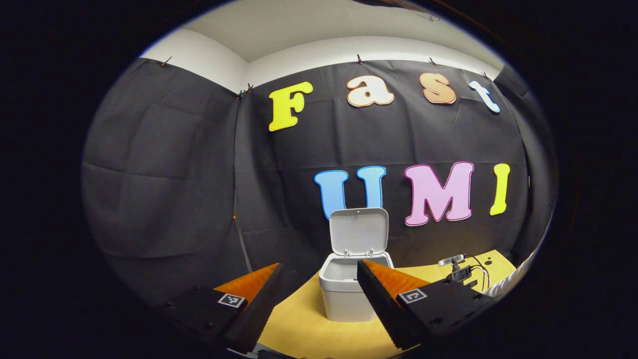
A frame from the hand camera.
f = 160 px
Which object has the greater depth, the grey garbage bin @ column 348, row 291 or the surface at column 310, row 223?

surface at column 310, row 223

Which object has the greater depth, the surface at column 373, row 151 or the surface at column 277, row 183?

surface at column 277, row 183

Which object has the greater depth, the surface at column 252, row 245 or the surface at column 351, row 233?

surface at column 252, row 245

